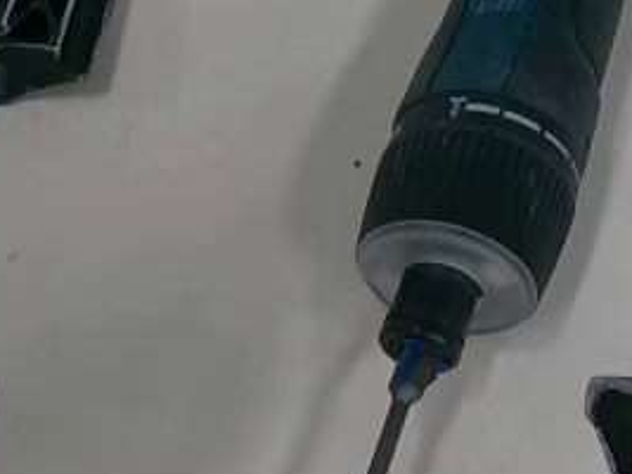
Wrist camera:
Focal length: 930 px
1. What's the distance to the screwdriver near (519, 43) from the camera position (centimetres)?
18.9 centimetres.
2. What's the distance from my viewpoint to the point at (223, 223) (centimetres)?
20.7 centimetres from the camera.
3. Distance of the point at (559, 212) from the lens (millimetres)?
Roughly 176 millimetres from the viewpoint.
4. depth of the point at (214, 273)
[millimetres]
About 200 millimetres from the camera.
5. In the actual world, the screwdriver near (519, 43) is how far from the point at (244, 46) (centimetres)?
7.5 centimetres
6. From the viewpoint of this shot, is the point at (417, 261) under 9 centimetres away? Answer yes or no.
no
